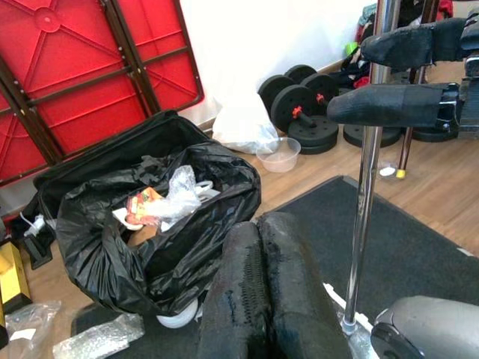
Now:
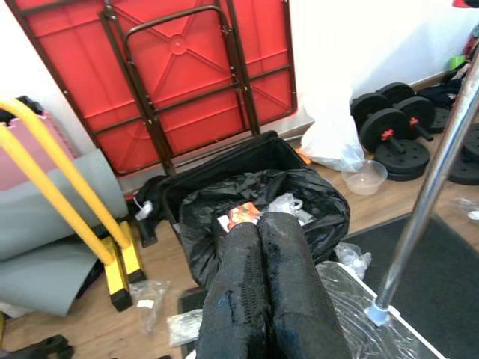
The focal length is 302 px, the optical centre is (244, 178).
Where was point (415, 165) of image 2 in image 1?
[327, 135]
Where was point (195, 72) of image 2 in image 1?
[76, 54]
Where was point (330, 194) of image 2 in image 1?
[236, 164]
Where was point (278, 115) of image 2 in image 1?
[185, 103]
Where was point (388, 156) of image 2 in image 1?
[300, 131]
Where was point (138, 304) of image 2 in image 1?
[13, 337]
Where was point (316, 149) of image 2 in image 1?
[229, 134]
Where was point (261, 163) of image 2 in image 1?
[164, 148]
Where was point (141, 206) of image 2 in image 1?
[31, 222]
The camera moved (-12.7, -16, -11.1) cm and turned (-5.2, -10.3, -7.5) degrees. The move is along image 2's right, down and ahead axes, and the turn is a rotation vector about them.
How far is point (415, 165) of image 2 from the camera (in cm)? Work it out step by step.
In image 1: (327, 135)
Lens distortion: small
Without the rotation = (327, 135) rotated by (5.2, 10.3, 7.5) degrees = (398, 118)
Disparity in y = 118 - 165 = -47 px
Pixels from centre = 118 - 178 = -60 px
Depth = (focal length * move down - pixels from centre * move ahead) / disparity = (302 * (-16) - (-60) * (-11.1)) / (-47) = (-4832 - 666) / (-47) = -5498 / (-47) = 117.0 cm
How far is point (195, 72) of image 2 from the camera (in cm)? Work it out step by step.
In image 1: (76, 54)
Lens distortion: small
Without the rotation = (76, 54) rotated by (5.2, 10.3, 7.5) degrees = (154, 14)
Disparity in y = 14 - 72 = -58 px
Pixels from centre = 14 - 178 = -164 px
Depth = (focal length * move down - pixels from centre * move ahead) / disparity = (302 * (-16) - (-164) * (-11.1)) / (-58) = (-4832 - 1820.4) / (-58) = -6652.4 / (-58) = 114.7 cm
